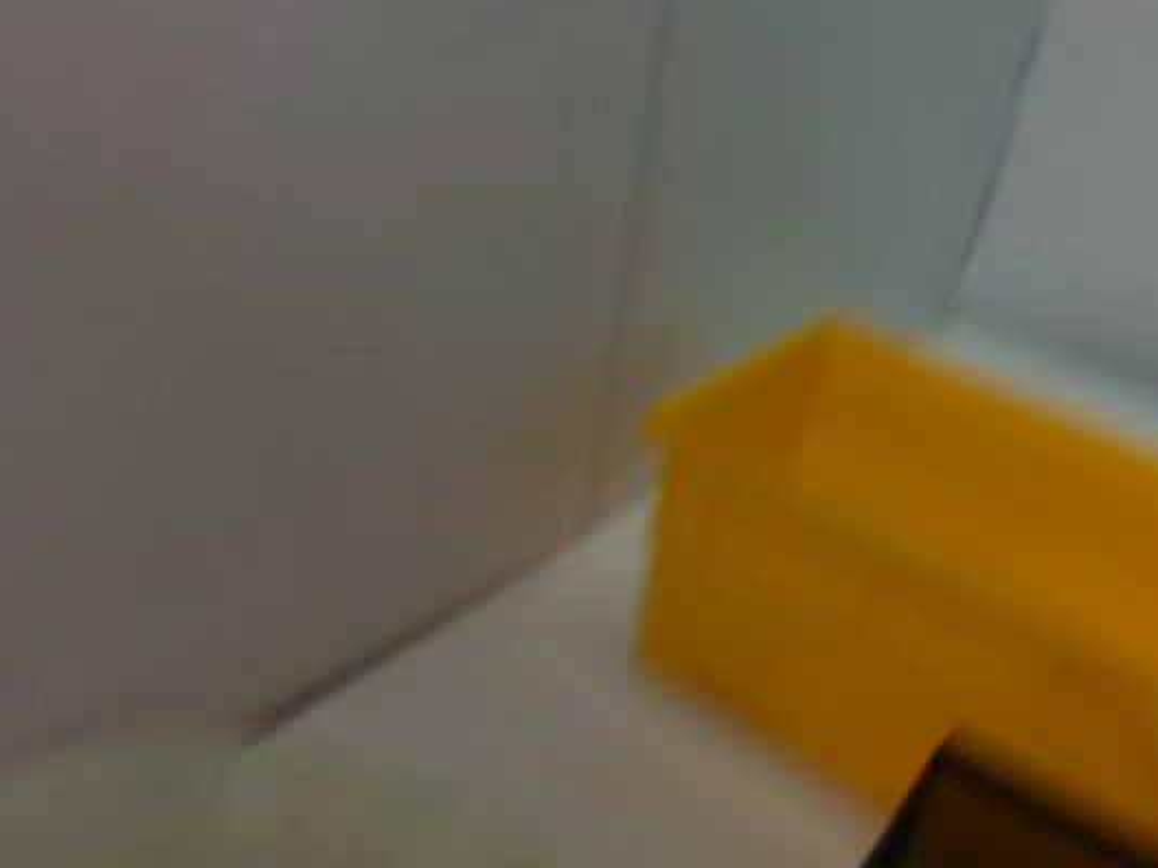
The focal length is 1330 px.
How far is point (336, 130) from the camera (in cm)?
38.3
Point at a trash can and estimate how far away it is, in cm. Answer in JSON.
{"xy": [961, 614], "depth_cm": 42.8}
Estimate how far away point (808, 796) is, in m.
0.492
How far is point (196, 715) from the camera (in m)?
0.439
